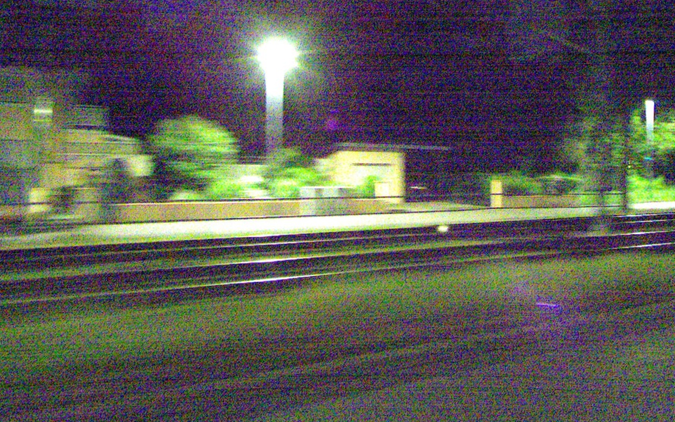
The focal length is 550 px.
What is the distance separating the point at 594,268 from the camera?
21.3 ft

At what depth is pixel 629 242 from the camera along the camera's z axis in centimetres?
1016

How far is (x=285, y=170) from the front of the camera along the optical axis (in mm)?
26786

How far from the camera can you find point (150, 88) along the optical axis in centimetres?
4408

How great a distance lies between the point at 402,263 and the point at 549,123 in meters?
33.7

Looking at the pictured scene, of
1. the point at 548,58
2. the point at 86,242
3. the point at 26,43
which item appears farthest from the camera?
the point at 548,58

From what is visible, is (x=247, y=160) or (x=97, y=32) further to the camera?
(x=97, y=32)

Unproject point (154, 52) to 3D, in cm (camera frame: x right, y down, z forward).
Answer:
(-1452, -1225, 4511)

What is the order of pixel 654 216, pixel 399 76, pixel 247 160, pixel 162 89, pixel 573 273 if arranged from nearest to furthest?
pixel 573 273 → pixel 654 216 → pixel 247 160 → pixel 399 76 → pixel 162 89

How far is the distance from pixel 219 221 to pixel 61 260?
26.9 ft

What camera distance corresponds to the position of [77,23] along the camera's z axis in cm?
2784

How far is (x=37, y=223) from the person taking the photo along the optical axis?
13.3 meters

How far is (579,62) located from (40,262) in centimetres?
1885

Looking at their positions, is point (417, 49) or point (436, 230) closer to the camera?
point (436, 230)

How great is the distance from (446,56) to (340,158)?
14.8 meters

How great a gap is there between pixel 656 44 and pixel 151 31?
38551mm

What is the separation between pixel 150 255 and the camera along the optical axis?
9.82 meters

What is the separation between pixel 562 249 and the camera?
9469mm

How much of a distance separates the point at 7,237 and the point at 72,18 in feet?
60.4

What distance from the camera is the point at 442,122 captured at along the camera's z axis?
37104mm

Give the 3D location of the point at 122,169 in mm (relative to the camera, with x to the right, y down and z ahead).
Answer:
(-11679, -2251, 31568)

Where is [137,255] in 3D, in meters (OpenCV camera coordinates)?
(-3.32, 0.70, 9.78)

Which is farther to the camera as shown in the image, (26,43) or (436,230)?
(26,43)
